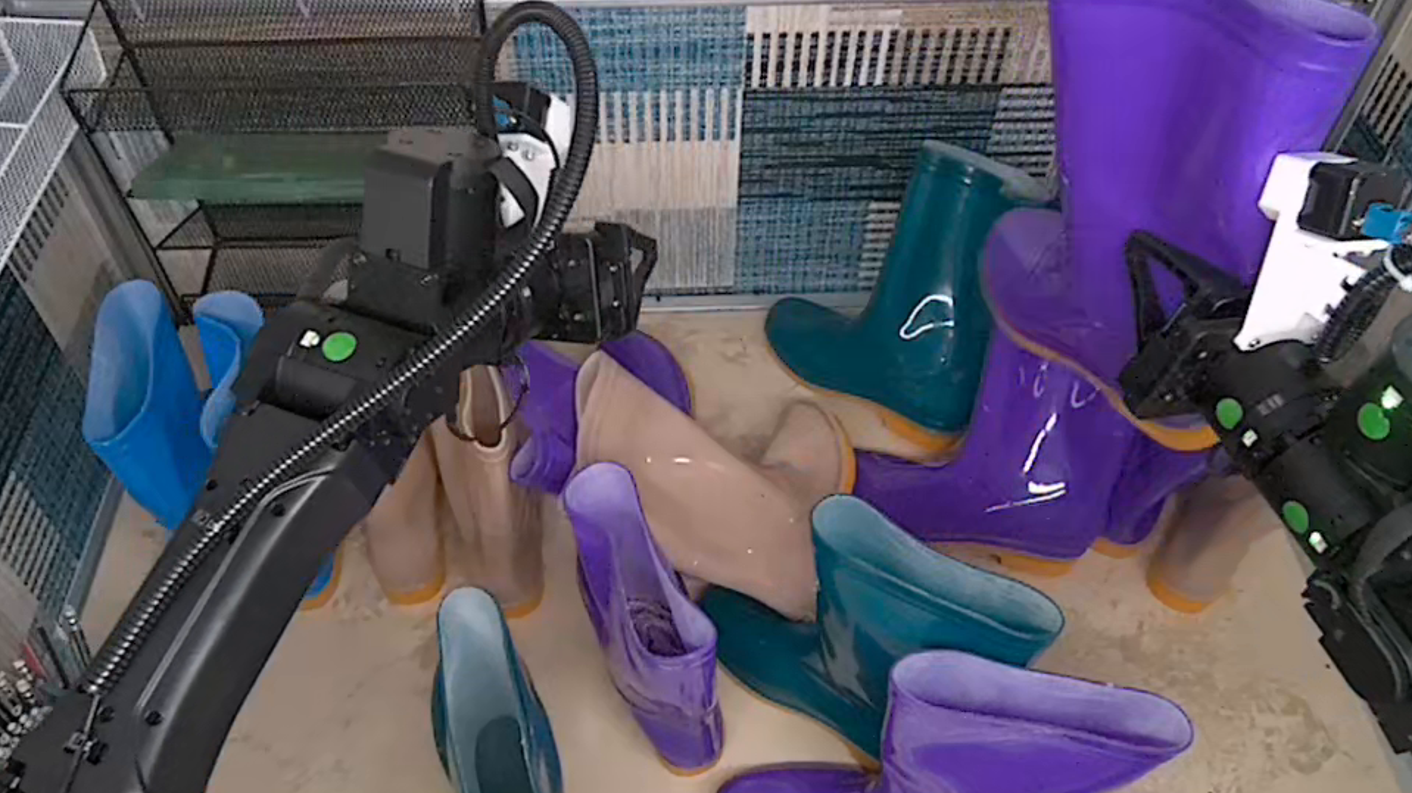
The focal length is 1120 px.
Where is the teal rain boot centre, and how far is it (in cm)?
(888, 592), 71.2 cm
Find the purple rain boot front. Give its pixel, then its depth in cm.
(1031, 730), 63.7 cm
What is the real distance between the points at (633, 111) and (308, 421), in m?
0.688
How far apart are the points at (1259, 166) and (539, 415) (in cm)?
51.3
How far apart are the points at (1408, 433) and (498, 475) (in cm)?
54.5
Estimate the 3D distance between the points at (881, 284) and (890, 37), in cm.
22.8
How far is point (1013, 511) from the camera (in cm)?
98.2
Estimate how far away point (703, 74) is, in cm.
106.3
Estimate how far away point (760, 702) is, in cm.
92.8
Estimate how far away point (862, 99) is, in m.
1.088
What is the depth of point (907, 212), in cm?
101.8
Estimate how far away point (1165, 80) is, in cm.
55.0
